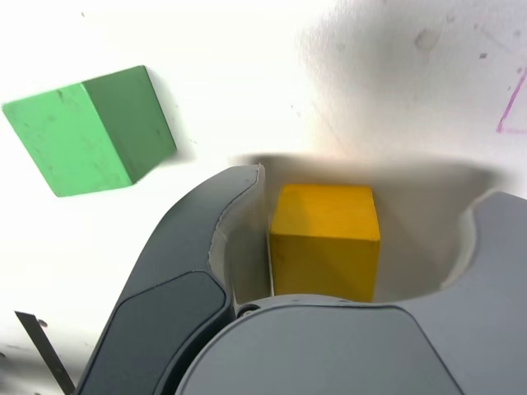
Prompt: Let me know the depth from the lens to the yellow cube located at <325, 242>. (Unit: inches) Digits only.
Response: 4.6

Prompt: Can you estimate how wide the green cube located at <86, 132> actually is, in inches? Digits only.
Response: 1.5

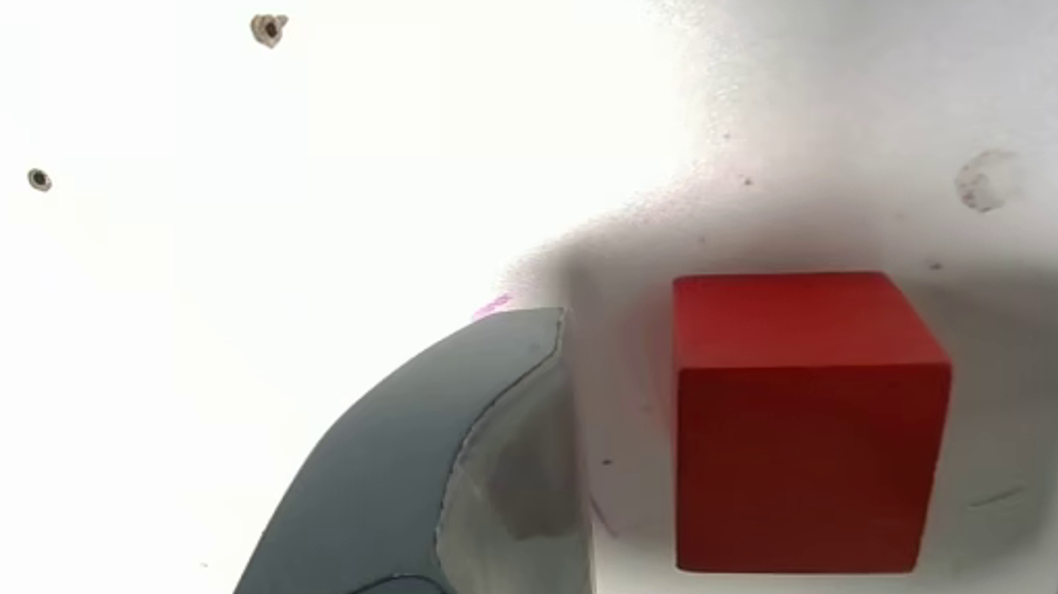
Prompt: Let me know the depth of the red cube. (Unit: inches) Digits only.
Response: 4.9

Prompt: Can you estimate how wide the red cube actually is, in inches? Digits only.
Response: 1.6

